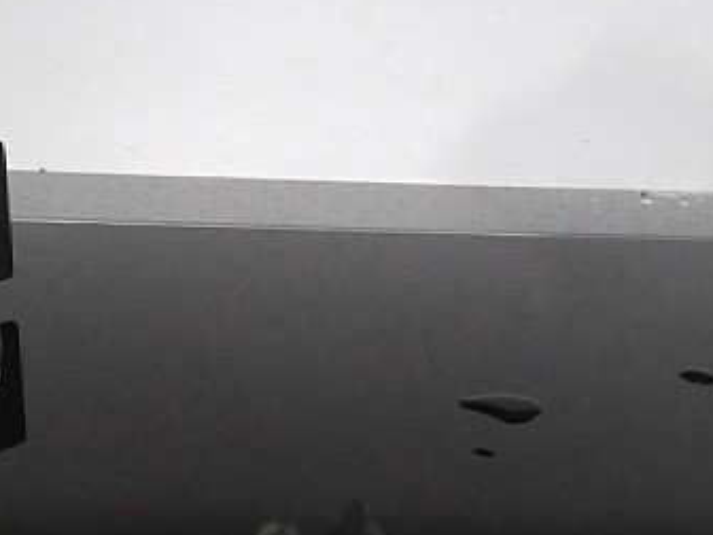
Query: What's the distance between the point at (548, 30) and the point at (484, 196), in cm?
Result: Around 9.0 cm, point to point.
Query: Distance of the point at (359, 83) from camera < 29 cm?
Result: No
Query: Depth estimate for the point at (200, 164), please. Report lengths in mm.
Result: Around 548 mm.
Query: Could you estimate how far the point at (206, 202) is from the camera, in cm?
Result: 50.9 cm or so.
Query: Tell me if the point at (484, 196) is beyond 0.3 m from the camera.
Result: Yes
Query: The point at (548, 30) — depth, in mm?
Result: I'd say 542 mm.
